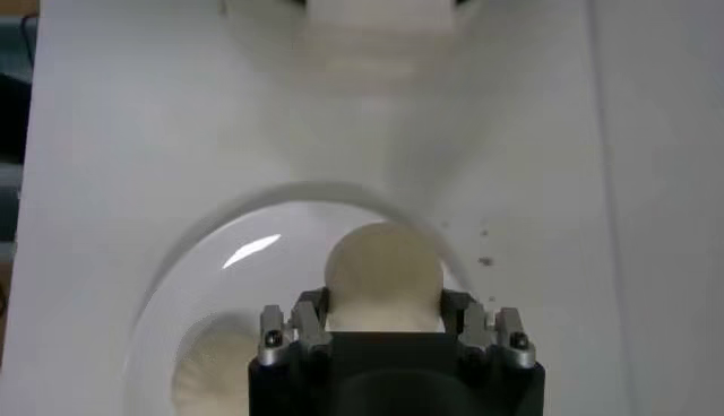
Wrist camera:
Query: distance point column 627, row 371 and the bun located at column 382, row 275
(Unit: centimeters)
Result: ~35 cm
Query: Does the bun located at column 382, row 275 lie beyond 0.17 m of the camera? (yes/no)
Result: yes
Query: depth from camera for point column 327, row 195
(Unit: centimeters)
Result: ~38 cm
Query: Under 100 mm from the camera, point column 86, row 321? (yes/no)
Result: no
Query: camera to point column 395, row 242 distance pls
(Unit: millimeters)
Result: ~234 mm
